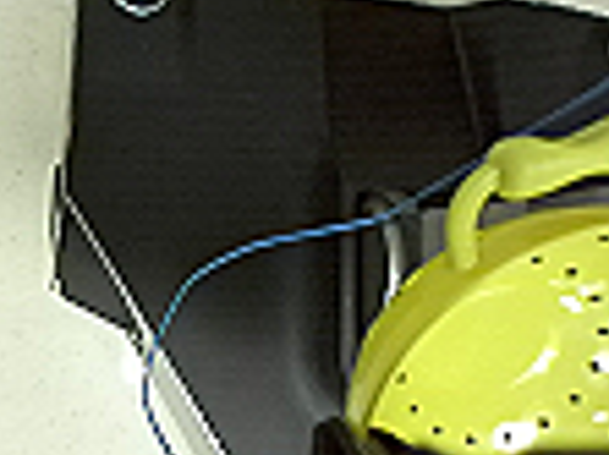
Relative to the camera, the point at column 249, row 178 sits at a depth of 16.5 in.
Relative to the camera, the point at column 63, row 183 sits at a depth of 14.8 in.
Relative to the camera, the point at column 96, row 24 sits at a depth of 16.2 in.
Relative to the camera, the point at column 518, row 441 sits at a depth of 6.7 in.
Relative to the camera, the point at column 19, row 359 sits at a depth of 25.1 in.
